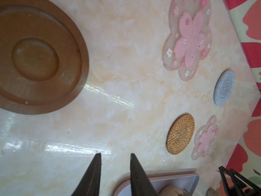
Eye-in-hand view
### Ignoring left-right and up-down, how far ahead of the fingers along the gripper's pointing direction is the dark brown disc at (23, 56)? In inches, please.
2.1

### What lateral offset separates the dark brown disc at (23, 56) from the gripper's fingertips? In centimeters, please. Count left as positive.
9.0

